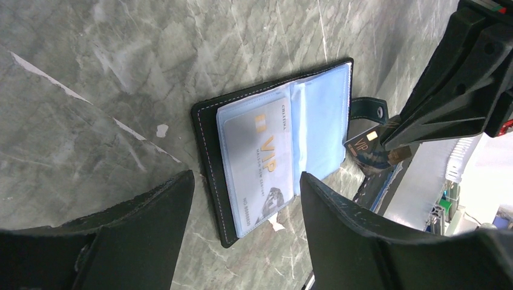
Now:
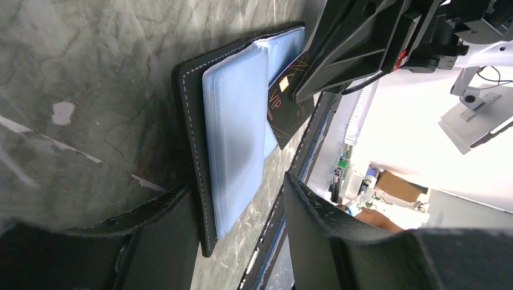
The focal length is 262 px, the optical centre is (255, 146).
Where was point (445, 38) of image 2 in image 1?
out of view
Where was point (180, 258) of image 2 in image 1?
on the gripper
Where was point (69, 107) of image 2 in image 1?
[165, 127]
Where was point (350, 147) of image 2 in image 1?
[455, 184]
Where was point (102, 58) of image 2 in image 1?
[185, 99]
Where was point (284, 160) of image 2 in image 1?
[347, 185]
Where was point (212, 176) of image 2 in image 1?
moved
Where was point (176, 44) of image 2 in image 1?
[234, 87]
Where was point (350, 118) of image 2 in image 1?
[453, 150]
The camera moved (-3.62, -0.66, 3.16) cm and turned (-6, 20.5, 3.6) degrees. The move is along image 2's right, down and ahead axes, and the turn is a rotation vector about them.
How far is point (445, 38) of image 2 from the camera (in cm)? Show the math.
In image 1: out of view, so can't triangulate
Estimated depth ≈ 35.8 cm
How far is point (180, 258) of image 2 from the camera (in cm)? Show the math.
In image 1: it moves with the camera, so can't triangulate
Estimated depth ≈ 9.4 cm
